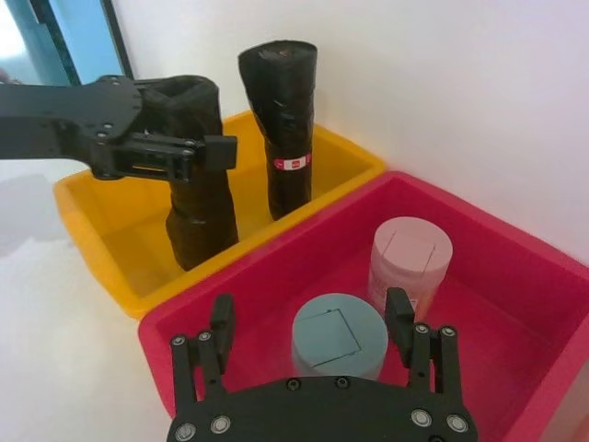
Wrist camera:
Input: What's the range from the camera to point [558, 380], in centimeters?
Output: Depth: 18 cm.
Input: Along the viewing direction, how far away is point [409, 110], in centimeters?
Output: Roughly 29 cm.
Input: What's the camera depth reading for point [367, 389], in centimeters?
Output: 11 cm, roughly.
